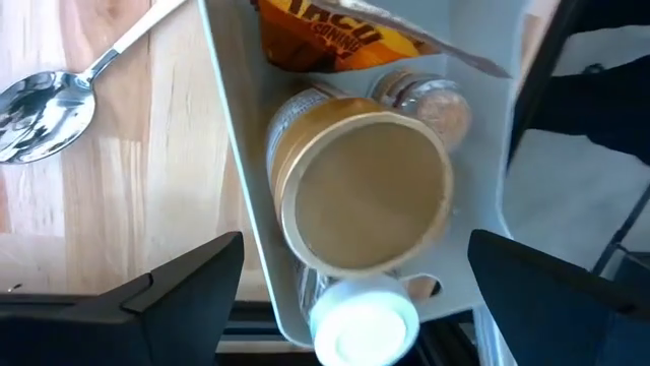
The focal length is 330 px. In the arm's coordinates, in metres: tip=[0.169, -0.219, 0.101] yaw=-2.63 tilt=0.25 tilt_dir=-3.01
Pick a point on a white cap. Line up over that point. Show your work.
White cap: pixel (363, 324)
Spot straight below the gripper: (348, 226)
Offset right in the image ≈ 0.003 m
Offset up in the image ≈ -0.040 m
Image right, in the arm's axes = (cos(yaw), sin(yaw)) = (cos(-2.63), sin(-2.63)) = (-0.872, -0.490)
Image up, in the arm's axes = (-sin(yaw), cos(yaw)) = (0.490, -0.872)
Move = offset right · image right + offset up · image up = 0.003 · (-0.872, -0.490) + (-0.040) · (0.490, -0.872) = (-0.022, 0.033) m
Goal = tip + move = (0.169, -0.219) + (-0.022, 0.033) = (0.147, -0.186) m
Distance to move = √((-0.022)² + 0.033²) = 0.040 m
Lined up before moving (within 0.02 m)? 0.040 ≥ 0.02, so no
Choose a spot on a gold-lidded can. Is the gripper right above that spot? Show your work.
Gold-lidded can: pixel (363, 193)
Spot straight below the gripper: (348, 226)
Offset right in the image ≈ 0.005 m
Offset up in the image ≈ 0.012 m
Image right, in the arm's axes = (cos(yaw), sin(yaw)) = (cos(-2.63), sin(-2.63)) = (-0.872, -0.490)
Image up, in the arm's axes = (-sin(yaw), cos(yaw)) = (0.490, -0.872)
Move = offset right · image right + offset up · image up = 0.005 · (-0.872, -0.490) + 0.012 · (0.490, -0.872) = (0.002, -0.013) m
Goal = tip + move = (0.169, -0.219) + (0.002, -0.013) = (0.171, -0.232) m
Distance to move = √(0.002² + (-0.013)²) = 0.013 m
Lined up (within 0.02 m)? 0.013 < 0.02, so yes
